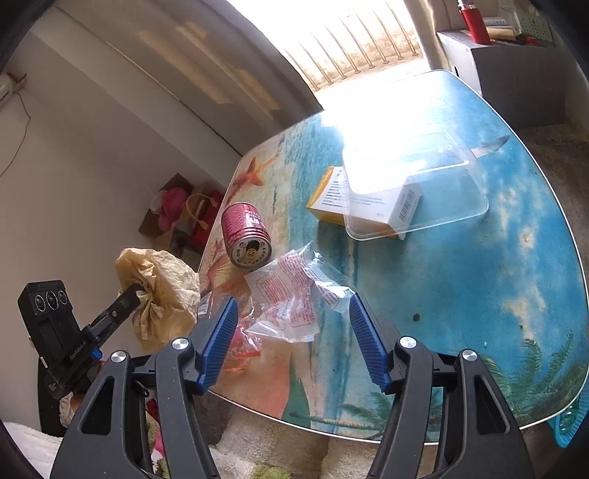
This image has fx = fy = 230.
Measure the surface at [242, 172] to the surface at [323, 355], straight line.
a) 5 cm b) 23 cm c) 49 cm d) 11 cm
c

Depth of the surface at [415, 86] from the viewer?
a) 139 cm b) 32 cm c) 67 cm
b

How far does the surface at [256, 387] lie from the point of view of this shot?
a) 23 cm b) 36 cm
a

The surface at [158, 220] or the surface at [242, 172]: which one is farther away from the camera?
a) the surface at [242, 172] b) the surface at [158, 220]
b

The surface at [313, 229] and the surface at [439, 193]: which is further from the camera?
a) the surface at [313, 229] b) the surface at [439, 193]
a

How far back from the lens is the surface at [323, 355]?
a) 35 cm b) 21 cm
b

